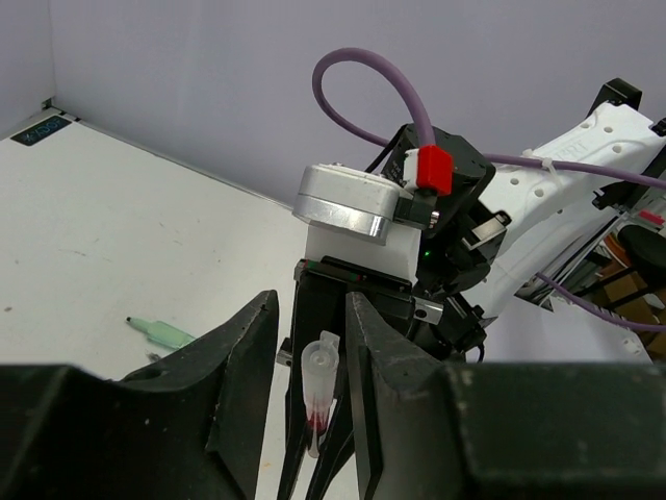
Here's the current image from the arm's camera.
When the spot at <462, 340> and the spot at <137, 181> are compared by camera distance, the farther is the spot at <137, 181>.
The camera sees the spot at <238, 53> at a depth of 0.68 metres.
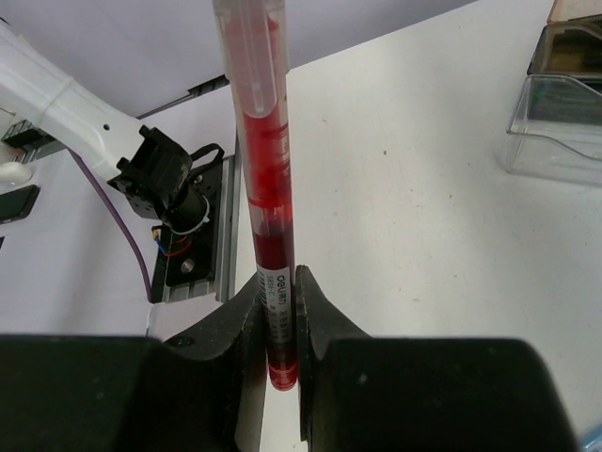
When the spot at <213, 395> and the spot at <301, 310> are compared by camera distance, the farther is the spot at <301, 310>.
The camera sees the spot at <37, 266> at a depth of 0.62 metres.
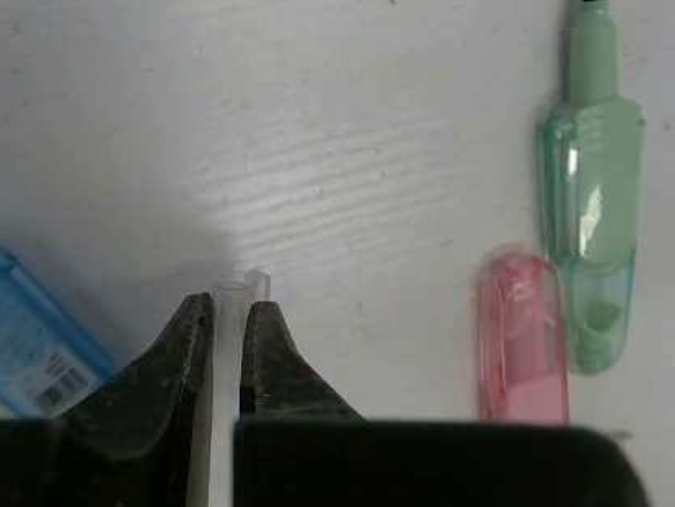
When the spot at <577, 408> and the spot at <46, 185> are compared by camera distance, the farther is the spot at <577, 408>.
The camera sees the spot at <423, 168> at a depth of 0.18 metres.
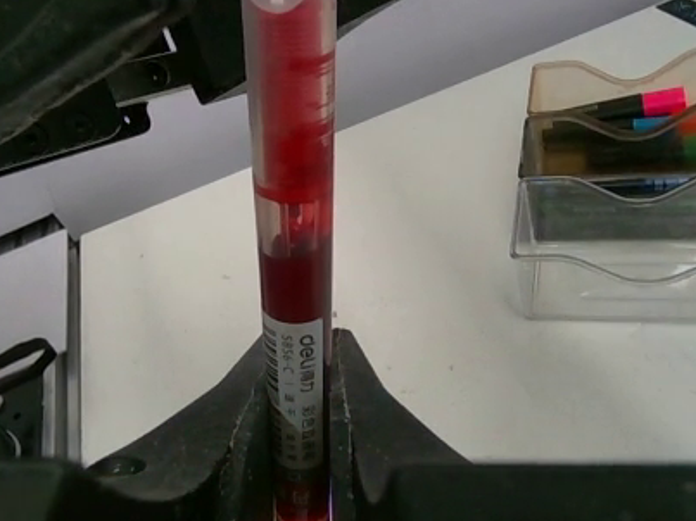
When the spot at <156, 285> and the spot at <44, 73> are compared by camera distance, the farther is the spot at <156, 285>.
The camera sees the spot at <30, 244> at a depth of 0.70 metres.
